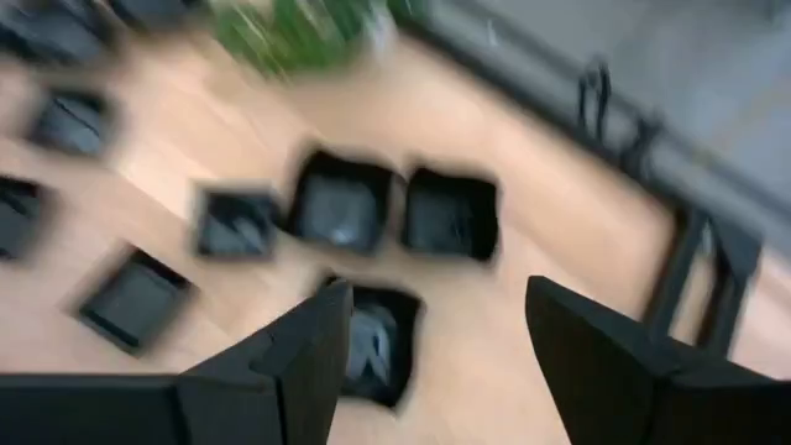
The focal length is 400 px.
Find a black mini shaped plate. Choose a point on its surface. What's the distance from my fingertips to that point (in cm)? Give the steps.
Where the fingertips would meet: pixel (436, 293), depth ≈ 10.9 cm
Black mini shaped plate: pixel (136, 302), depth ≈ 29.9 cm
Forward = object depth − fingertip depth = 29.9 − 10.9 = 19.0 cm
Right of the fingertips ≈ -20.8 cm
Down from the fingertips ≈ 4.0 cm
Distance = √(forward² + right² + down²) = √(19.0² + (-20.8)² + 4.0²) = 28.5 cm
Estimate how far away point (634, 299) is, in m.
0.39
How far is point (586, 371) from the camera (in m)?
0.08
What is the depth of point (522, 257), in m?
0.39
